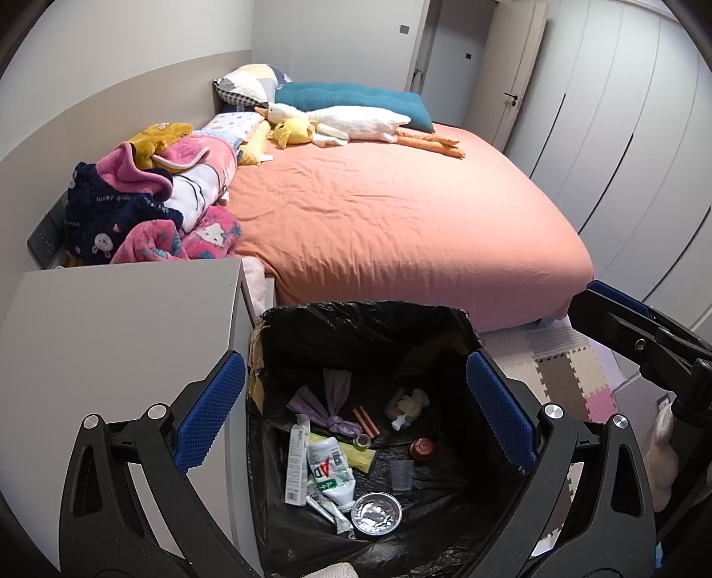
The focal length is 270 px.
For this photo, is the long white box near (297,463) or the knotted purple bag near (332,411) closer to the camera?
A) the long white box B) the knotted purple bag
A
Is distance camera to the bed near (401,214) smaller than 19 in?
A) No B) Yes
A
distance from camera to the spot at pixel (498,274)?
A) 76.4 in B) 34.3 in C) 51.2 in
B
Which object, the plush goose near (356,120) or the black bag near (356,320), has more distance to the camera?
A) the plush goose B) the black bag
A
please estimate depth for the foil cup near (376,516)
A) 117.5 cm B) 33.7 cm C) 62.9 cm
B
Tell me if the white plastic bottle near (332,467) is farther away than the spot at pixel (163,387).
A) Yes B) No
A
